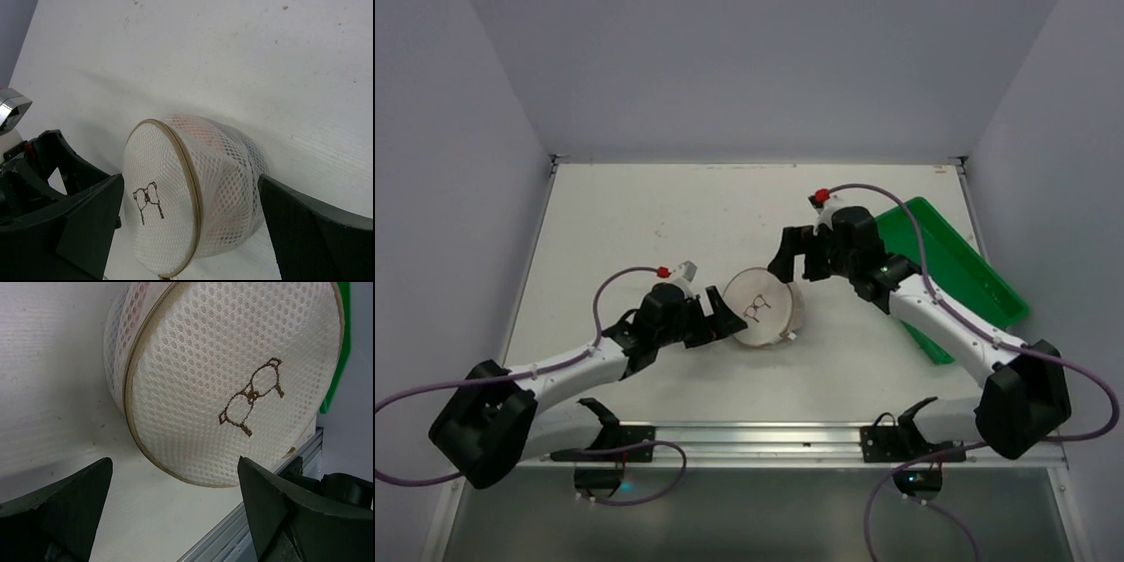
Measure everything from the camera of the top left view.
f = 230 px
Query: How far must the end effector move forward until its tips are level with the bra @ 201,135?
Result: Estimated 7.4 centimeters.
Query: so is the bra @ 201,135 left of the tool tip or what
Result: no
